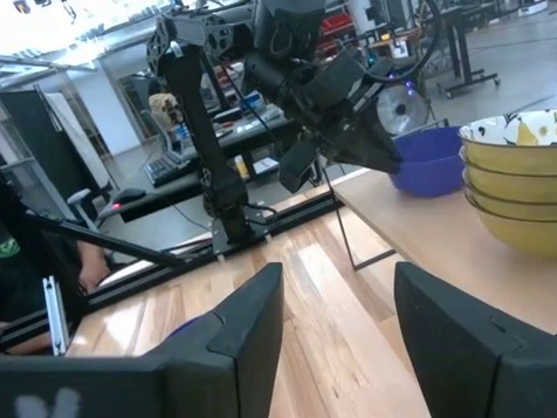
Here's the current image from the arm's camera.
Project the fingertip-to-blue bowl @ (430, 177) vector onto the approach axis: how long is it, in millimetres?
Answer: about 294 millimeters
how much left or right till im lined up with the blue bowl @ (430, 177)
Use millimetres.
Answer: right: 125 millimeters
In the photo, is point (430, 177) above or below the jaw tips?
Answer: above
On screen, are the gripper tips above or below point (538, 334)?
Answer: above
